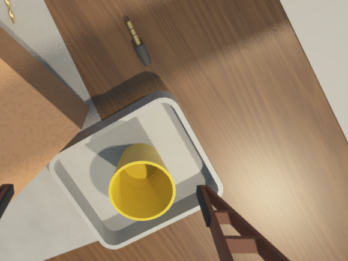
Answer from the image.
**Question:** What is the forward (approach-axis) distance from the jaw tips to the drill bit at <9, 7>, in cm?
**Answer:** Roughly 29.5cm

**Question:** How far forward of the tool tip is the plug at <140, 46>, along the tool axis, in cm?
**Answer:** Roughly 28.5cm

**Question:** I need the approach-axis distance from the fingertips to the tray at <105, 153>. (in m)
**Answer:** Roughly 0.291m

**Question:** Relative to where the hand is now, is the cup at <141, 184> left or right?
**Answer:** Right

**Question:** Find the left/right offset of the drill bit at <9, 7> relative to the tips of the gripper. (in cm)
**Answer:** Left: 12.2cm

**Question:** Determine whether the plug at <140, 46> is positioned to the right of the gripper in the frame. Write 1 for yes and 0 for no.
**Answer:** 1

